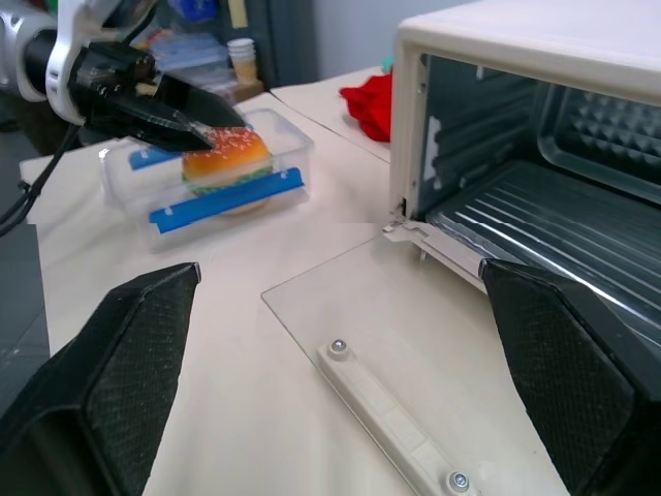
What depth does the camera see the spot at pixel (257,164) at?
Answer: 0.389 m
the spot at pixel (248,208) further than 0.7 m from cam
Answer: No
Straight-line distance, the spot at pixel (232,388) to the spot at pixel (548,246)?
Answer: 0.257 m
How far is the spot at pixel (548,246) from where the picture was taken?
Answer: 0.315 m
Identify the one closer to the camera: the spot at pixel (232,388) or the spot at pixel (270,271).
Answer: The spot at pixel (232,388)
